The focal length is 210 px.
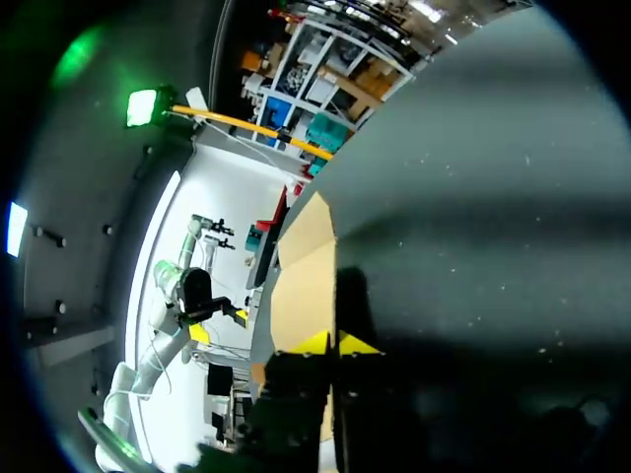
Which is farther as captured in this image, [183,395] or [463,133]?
[183,395]

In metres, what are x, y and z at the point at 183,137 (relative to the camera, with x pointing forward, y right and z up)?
(2.513, -2.557, 2.026)

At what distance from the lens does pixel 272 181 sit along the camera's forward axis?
345.3 cm

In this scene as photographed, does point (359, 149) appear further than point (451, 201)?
Yes

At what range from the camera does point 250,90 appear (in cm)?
193.2

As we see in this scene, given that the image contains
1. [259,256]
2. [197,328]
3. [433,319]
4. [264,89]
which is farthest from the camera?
[264,89]

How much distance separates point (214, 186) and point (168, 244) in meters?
1.25

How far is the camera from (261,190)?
10.951 ft

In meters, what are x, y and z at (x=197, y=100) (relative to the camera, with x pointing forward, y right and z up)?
(0.722, -0.729, 0.844)

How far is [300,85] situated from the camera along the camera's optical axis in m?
1.90

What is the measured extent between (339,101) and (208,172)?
2454 millimetres

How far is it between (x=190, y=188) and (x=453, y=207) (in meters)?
3.80

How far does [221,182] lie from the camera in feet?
10.02

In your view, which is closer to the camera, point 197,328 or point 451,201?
point 451,201

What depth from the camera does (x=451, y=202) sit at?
4.91 inches

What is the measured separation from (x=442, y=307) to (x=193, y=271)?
40.8 cm

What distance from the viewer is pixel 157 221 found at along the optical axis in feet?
7.55

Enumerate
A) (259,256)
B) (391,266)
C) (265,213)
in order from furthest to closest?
1. (265,213)
2. (259,256)
3. (391,266)

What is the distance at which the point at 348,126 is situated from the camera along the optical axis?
246.3 centimetres

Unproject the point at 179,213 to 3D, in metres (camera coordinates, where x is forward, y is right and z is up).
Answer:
(2.695, -2.462, 0.654)

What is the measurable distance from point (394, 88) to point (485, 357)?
257.9 cm

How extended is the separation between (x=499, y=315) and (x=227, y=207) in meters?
3.55

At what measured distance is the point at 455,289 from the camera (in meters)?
0.10
